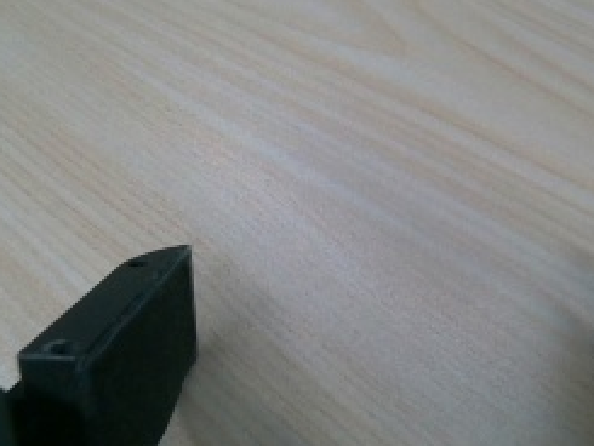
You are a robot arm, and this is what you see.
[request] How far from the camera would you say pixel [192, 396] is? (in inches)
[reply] about 4.0 in
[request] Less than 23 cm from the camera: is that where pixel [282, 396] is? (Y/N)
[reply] Y
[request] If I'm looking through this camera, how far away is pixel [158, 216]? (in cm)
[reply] about 12.2 cm
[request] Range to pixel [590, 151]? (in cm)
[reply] about 12.2 cm
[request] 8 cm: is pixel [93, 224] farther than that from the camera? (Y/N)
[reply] Y
